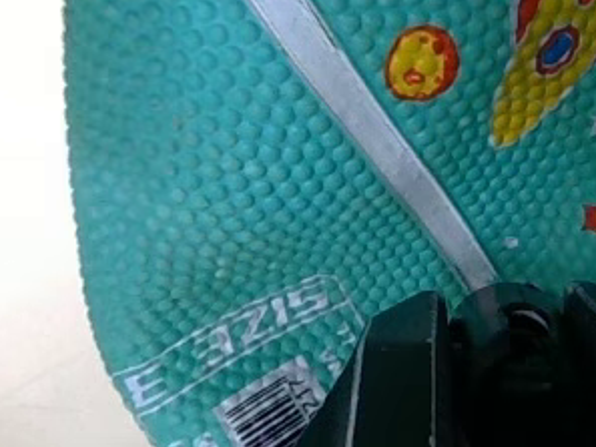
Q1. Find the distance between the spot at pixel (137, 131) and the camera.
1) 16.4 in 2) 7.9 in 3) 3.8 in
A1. 3)

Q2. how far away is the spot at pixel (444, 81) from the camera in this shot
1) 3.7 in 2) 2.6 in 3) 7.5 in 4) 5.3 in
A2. 1)

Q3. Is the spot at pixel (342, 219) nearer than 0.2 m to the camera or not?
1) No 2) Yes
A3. 2)

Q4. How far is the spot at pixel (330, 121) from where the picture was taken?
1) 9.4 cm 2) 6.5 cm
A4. 1)

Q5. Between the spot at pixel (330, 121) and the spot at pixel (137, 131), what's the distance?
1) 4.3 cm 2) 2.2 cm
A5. 2)

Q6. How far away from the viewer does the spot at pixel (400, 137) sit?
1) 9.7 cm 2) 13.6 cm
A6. 1)

